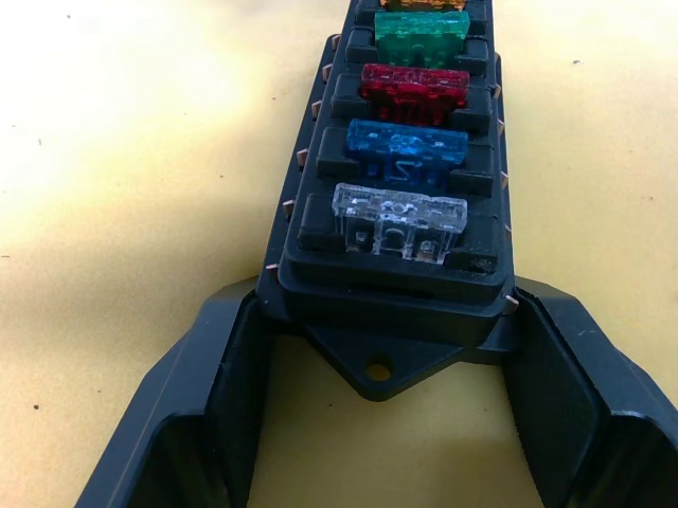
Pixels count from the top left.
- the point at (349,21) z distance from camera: 12 cm.
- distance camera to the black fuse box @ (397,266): 7 cm.
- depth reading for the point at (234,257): 10 cm.
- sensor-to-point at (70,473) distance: 7 cm.
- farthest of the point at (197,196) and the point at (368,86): The point at (197,196).
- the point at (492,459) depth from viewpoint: 8 cm.
